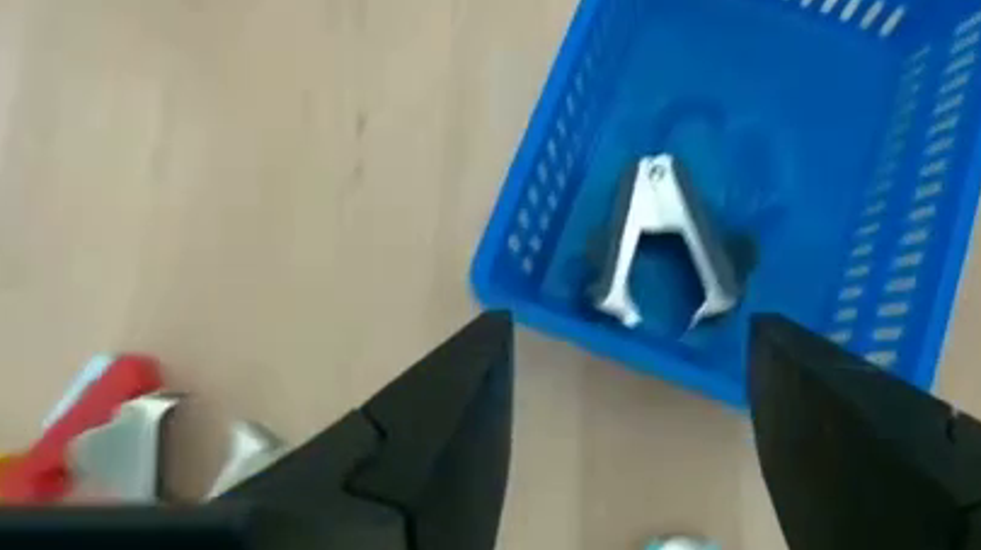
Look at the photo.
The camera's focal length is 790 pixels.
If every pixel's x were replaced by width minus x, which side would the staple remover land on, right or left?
left
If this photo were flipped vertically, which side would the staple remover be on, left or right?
right
